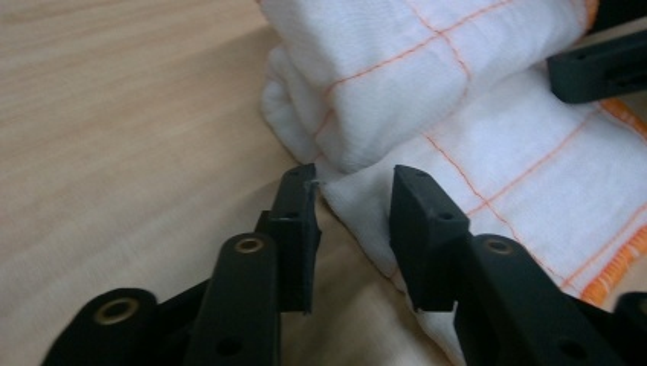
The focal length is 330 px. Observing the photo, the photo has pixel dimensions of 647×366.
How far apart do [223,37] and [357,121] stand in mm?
86

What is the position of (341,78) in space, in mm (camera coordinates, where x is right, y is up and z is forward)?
(5, 29, 93)

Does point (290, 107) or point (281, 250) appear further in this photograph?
point (290, 107)

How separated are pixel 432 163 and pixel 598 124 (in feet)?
0.300

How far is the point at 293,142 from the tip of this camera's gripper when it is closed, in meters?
0.030

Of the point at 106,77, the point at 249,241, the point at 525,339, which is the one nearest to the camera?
the point at 525,339

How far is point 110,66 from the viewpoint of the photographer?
12.6 cm

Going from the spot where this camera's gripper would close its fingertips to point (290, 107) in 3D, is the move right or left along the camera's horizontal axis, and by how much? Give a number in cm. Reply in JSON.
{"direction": "left", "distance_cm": 2.2}

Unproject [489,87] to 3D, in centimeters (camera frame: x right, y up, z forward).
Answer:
(6.4, 3.6, 12.5)

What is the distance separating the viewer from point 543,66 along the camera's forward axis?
0.482 ft

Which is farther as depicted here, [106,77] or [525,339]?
[106,77]

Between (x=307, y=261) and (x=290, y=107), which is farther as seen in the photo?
(x=290, y=107)

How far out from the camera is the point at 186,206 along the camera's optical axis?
107 mm

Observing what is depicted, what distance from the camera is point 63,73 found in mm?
122

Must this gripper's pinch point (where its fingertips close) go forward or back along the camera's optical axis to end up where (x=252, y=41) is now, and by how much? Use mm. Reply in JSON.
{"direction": "forward", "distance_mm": 28}

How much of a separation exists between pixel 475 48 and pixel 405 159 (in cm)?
4.5

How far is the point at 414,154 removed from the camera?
0.347ft

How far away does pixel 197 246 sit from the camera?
0.337ft

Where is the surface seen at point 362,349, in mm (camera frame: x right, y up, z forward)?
(12, -49, 97)

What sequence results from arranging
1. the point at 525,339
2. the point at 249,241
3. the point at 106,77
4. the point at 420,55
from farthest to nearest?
1. the point at 106,77
2. the point at 420,55
3. the point at 249,241
4. the point at 525,339

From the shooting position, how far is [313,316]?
9.9 cm

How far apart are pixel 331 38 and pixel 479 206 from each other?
0.067 meters

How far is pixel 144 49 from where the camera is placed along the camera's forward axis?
0.131 meters

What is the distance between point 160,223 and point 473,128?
118 mm

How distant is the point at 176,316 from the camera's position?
0.062 m

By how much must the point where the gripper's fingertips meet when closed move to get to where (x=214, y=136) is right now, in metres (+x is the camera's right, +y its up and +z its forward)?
(-0.050, 0.023, 0.007)

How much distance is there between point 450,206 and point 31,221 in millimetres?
120
